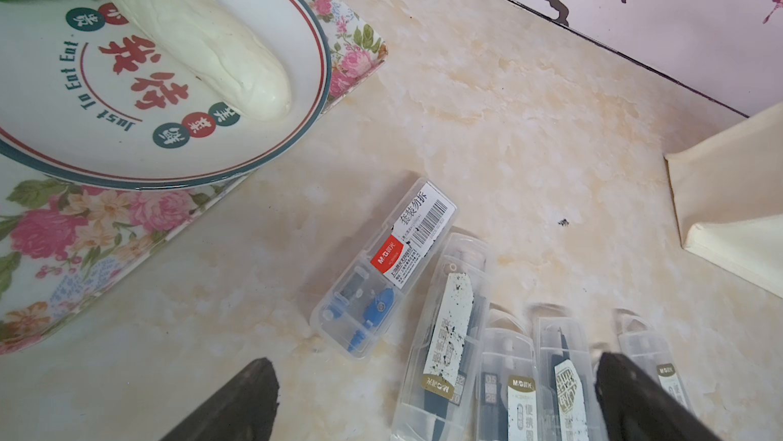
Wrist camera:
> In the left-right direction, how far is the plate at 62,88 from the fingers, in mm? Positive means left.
214
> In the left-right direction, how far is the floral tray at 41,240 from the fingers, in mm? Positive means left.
199
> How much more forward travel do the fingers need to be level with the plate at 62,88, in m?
0.137
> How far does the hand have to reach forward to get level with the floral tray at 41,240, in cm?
8.1
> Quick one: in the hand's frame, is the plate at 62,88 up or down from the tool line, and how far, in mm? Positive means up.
47
